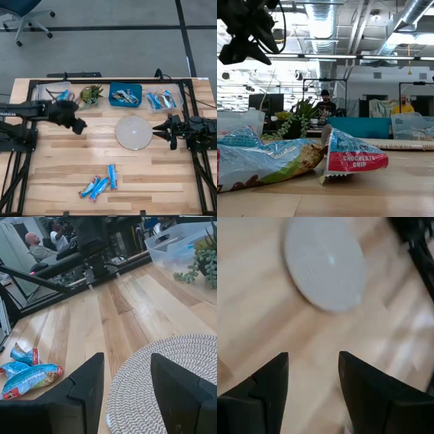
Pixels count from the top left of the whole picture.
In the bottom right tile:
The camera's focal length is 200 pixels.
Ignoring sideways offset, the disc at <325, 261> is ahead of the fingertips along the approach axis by 28.4 centimeters.
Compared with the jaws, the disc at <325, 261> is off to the right.
